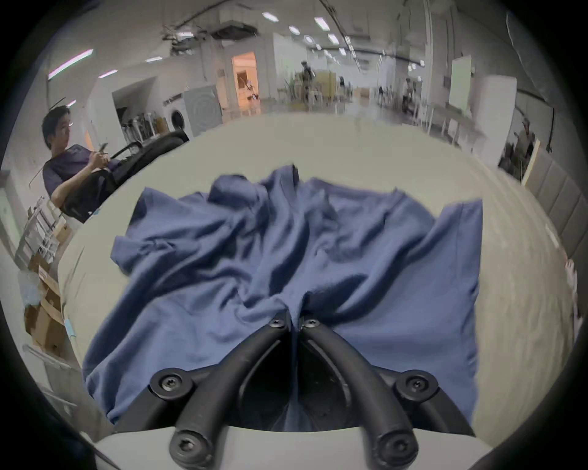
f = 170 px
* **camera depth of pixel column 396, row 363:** 3.9 in
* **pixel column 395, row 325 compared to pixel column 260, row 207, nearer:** pixel column 395, row 325
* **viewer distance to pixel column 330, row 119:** 25.5 in
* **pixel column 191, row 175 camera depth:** 12.7 in
